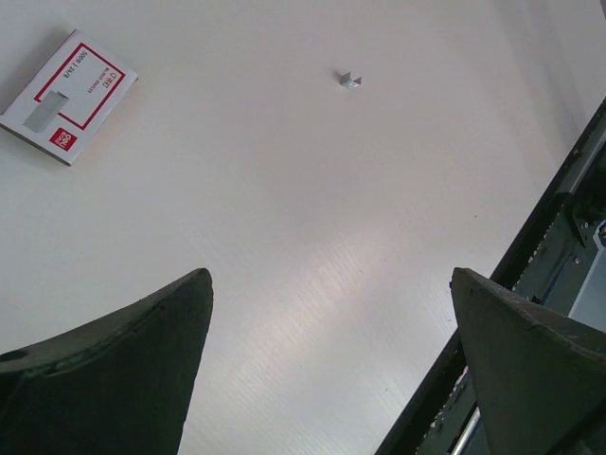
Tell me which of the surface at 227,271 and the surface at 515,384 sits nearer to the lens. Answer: surface at 515,384
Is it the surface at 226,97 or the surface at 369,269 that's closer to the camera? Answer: surface at 226,97
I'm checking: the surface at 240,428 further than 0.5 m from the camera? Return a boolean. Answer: false
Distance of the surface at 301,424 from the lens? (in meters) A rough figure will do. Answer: 0.32
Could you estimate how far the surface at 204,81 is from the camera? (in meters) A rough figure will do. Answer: 0.29
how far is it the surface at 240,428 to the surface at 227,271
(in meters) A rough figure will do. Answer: 0.11
